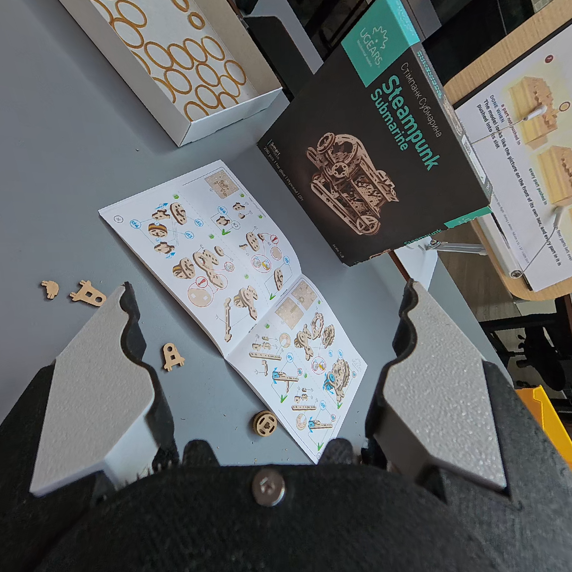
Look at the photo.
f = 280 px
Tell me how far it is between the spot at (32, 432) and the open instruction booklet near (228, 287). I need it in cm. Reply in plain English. About 19.0 centimeters, straight-line.
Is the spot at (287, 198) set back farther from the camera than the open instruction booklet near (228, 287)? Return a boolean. true
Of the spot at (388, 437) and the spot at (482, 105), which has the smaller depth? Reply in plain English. The spot at (388, 437) is the nearer one.
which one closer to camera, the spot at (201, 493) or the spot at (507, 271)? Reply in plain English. The spot at (201, 493) is in front.
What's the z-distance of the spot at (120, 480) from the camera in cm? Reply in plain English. The camera is 5.8 centimeters from the spot at (120, 480).
